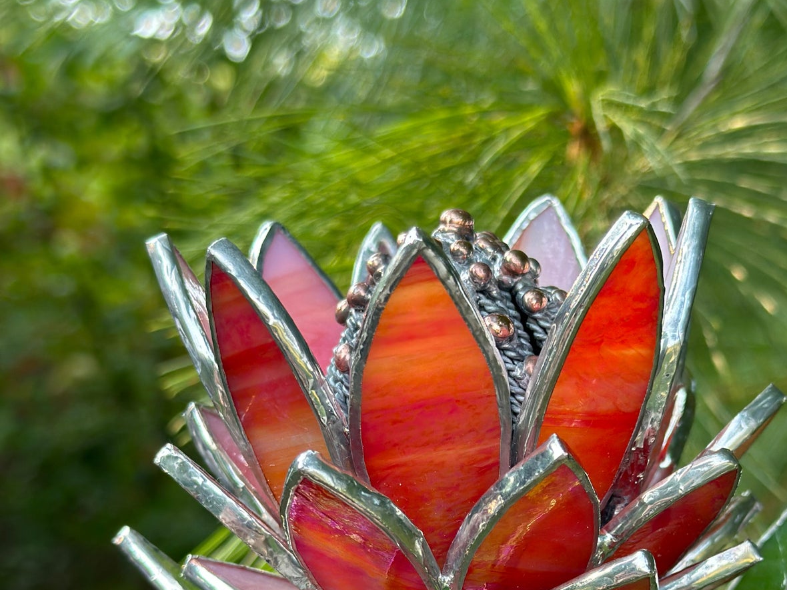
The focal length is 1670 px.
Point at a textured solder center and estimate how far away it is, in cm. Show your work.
Location: (489, 293)
Opposite edges: (339, 319), (560, 291)
Apparent span = sqrt((560 - 339)^2 + (319 - 291)^2) = 223 px
Real span: about 4.4 cm
Distance from the camera = focal length * real span / apparent span = 1670 * 4.4 / 223 = 33.0 cm
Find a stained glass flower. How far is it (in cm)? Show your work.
Location: (459, 448)
Opposite edges: (166, 448), (741, 453)
Apparent span = sqrt((741 - 166)^2 + (453 - 448)^2) = 575 px
Real span: about 10.5 cm
Distance from the camera = focal length * real span / apparent span = 1670 * 10.5 / 575 = 30.5 cm
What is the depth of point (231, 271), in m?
0.29
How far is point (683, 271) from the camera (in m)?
0.32
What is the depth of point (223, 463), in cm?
32.9
